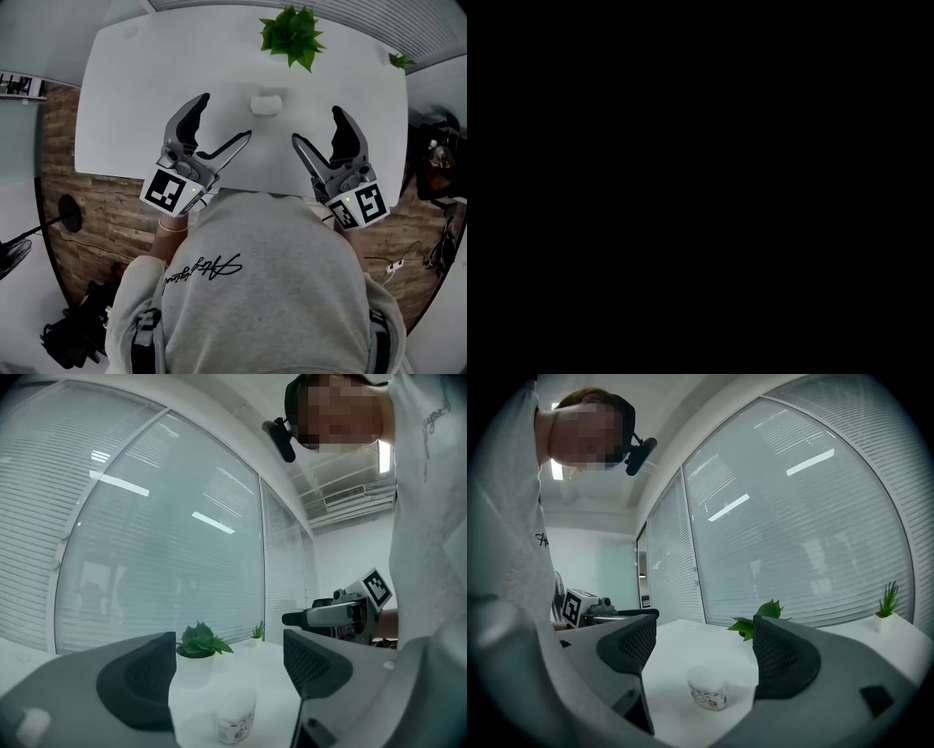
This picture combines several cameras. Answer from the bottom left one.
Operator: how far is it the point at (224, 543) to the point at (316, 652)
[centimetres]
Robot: 68.9 centimetres
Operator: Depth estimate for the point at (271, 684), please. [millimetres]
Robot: 254 millimetres
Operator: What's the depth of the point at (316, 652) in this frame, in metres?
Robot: 0.048 metres
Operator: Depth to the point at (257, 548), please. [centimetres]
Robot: 94.4 centimetres
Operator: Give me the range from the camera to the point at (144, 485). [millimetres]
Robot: 449 millimetres
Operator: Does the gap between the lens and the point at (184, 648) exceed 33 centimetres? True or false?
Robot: false
